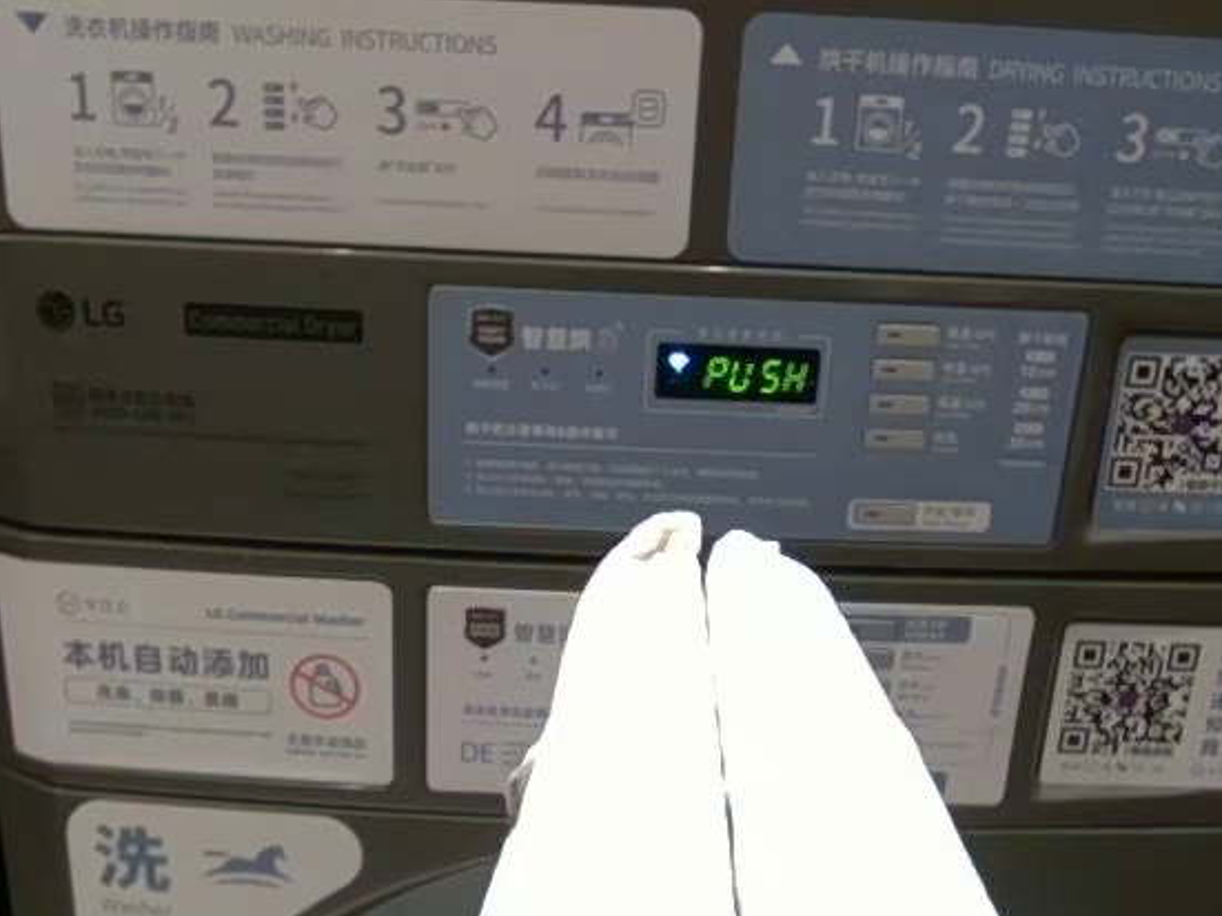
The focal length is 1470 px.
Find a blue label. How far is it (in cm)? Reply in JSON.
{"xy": [956, 149], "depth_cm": 59.2}
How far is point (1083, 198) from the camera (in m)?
0.601
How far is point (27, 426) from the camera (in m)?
0.647
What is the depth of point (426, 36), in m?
0.574
